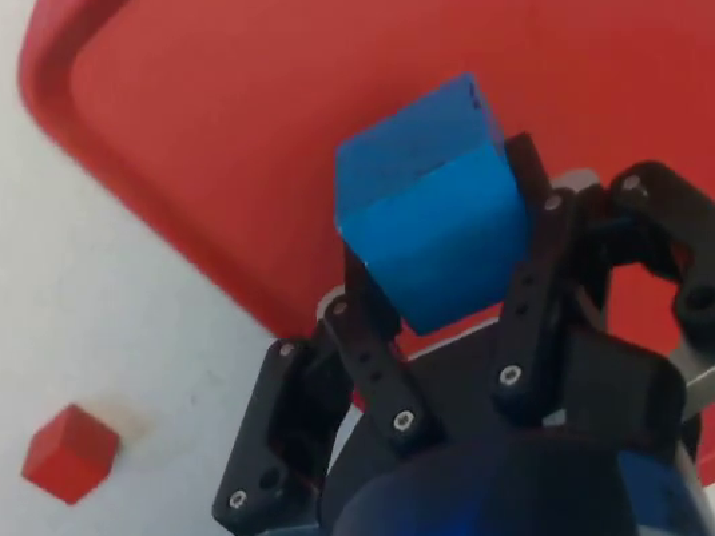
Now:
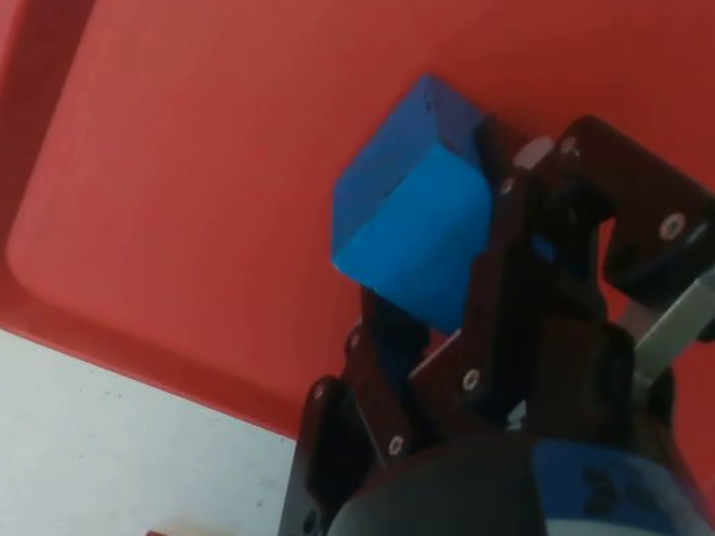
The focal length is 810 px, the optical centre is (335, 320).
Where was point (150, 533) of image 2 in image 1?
[72, 406]
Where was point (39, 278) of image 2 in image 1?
[93, 101]
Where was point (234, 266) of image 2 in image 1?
[282, 150]
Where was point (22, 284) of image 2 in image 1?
[74, 101]
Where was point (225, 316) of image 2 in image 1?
[251, 196]
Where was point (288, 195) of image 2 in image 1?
[359, 97]
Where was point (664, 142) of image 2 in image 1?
[659, 152]
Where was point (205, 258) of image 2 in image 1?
[260, 133]
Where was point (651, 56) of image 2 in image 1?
[677, 78]
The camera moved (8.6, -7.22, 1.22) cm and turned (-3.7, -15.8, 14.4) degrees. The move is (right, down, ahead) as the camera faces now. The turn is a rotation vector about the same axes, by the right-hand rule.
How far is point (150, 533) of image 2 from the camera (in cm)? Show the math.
In image 1: (72, 406)
Lens distortion: small
With the camera's turn undone = (72, 406) rotated by (3.7, 15.8, -14.4) degrees = (324, 383)
Disparity in x = 324 − 150 = 174 px
Pixels from centre = 324 − 335 = -11 px
Depth = (focal length × move right − pixels from centre × move ahead) ÷ disparity = (810 × 8.6 − (-11) × 1.22) ÷ 174 = (6966 − (-13.42)) ÷ 174 = 6979.42 ÷ 174 = 40.1 cm
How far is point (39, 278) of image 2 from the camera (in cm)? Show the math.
In image 1: (93, 101)
Lens distortion: small
With the camera's turn undone = (93, 101) rotated by (3.7, 15.8, -14.4) degrees = (268, 95)
Disparity in x = 268 − 39 = 229 px
Pixels from centre = 268 − 335 = -67 px
Depth = (focal length × move right − pixels from centre × move ahead) ÷ disparity = (810 × 8.6 − (-67) × 1.22) ÷ 229 = (6966 − (-81.74)) ÷ 229 = 7047.74 ÷ 229 = 30.8 cm
